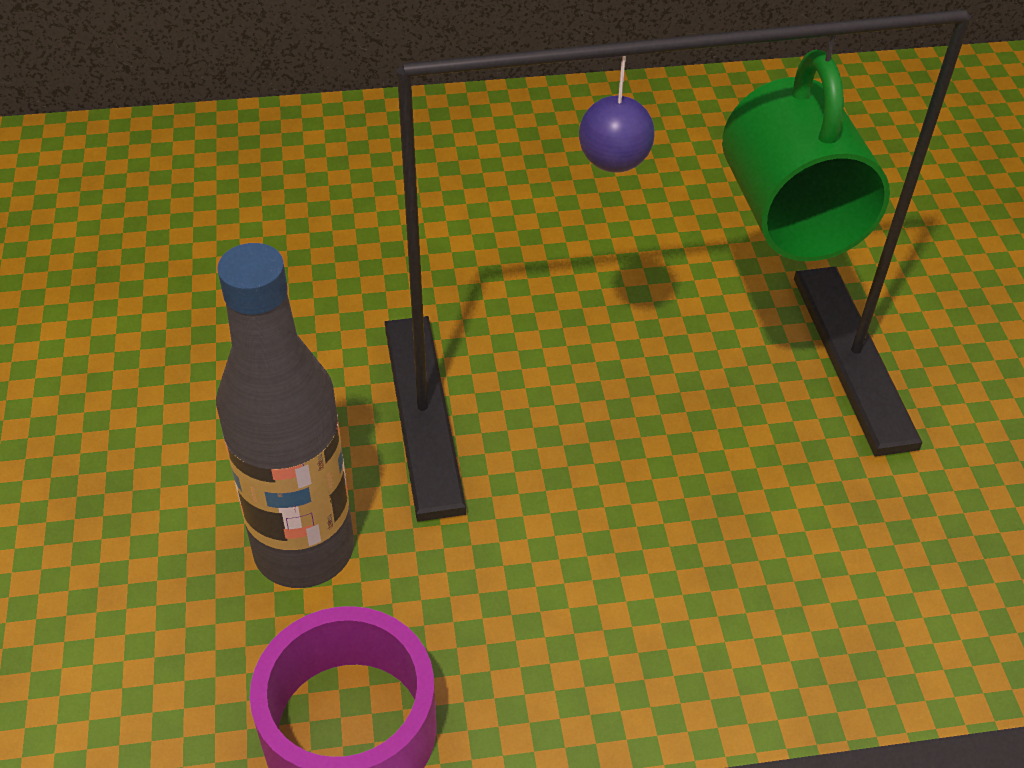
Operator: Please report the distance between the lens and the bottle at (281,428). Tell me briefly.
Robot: Approximately 0.648 m.
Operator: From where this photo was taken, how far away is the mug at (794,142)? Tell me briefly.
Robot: The depth is 0.695 m.
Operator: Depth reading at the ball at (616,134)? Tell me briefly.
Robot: Its depth is about 0.669 m.
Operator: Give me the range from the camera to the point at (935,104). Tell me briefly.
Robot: It's about 0.711 m away.
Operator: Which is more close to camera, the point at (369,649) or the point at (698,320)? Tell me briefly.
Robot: Going with the point at (369,649).
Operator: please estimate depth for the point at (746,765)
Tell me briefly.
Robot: Close to 0.690 m.
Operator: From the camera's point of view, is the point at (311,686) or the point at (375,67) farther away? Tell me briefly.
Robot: The point at (375,67) is further.
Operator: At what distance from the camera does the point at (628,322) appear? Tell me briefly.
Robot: About 0.897 m.
